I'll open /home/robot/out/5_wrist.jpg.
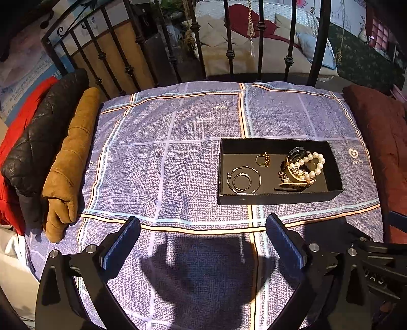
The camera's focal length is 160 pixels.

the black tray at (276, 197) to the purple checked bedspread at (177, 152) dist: 18.4 cm
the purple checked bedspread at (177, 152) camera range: 28.0 cm
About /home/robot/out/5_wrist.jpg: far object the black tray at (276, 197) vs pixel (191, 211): pixel (191, 211)
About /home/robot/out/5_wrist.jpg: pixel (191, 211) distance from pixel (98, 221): 17.4 cm
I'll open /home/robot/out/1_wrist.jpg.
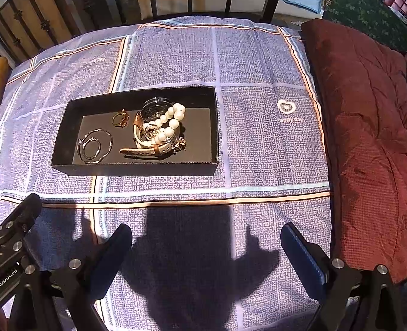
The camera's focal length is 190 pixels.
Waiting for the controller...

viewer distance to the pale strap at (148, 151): 18.8 cm
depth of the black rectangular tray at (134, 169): 18.2 cm
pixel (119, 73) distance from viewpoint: 25.1 cm
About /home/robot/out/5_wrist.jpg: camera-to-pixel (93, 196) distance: 25.8 cm
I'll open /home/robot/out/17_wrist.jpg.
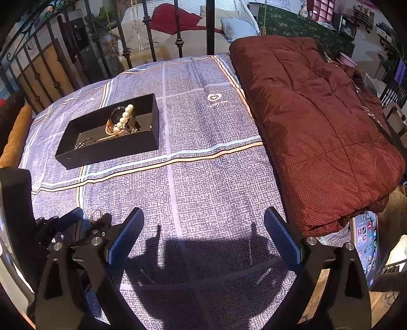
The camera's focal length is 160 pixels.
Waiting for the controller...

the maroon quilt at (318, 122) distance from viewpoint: 15.1 cm
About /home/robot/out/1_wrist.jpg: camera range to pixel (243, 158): 21.5 cm
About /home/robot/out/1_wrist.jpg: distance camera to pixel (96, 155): 21.2 cm
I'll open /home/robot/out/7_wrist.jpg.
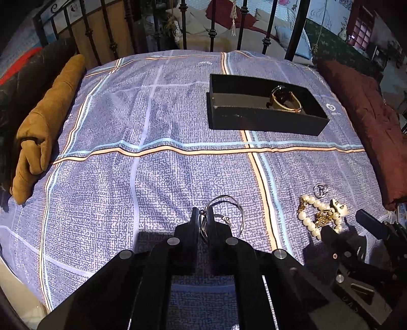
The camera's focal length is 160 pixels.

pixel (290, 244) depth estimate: 13.5 cm
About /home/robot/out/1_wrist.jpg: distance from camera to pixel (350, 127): 17.6 cm
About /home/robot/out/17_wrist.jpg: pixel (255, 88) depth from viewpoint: 22.3 cm
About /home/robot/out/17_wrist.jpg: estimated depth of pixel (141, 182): 19.5 cm
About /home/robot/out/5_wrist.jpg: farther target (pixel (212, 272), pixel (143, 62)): pixel (143, 62)
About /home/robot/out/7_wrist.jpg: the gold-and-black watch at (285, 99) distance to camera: 23.5 cm
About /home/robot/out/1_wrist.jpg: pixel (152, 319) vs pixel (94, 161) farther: pixel (94, 161)
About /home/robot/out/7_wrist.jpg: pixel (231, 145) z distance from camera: 20.1 cm
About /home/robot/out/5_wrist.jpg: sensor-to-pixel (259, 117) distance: 29.9 cm
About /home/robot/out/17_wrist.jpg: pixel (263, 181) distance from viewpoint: 17.8 cm
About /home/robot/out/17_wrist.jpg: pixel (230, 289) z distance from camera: 11.7 cm
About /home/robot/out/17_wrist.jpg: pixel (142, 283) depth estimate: 12.1 cm
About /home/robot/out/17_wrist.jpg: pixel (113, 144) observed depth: 19.6 cm
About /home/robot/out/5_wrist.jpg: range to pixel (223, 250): 19.0 cm
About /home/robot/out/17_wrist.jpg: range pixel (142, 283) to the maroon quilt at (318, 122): 27.6 cm
